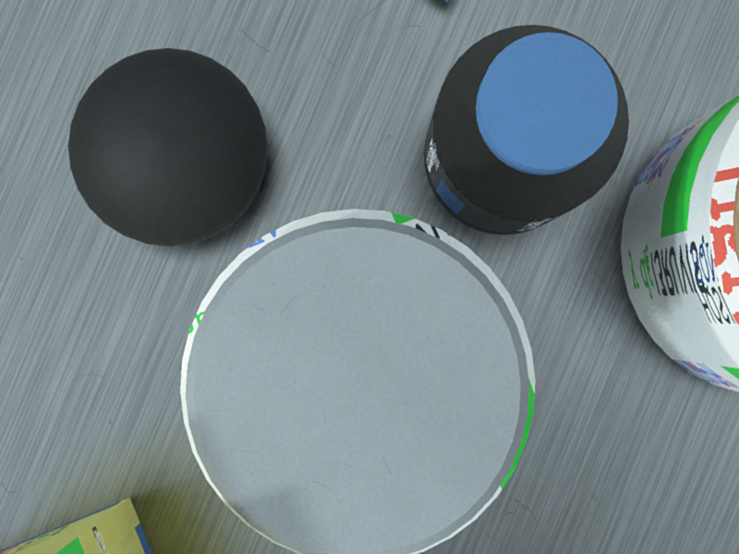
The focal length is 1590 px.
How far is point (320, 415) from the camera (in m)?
0.329
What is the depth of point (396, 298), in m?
0.330
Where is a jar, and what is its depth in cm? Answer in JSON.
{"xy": [357, 385], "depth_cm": 33.0}
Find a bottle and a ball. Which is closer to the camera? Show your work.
Bottle: at (525, 129), depth ≈ 34.6 cm
Ball: at (167, 147), depth ≈ 40.7 cm
Compare the depths: 34.6 < 40.7
Answer: bottle
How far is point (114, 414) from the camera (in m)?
0.458
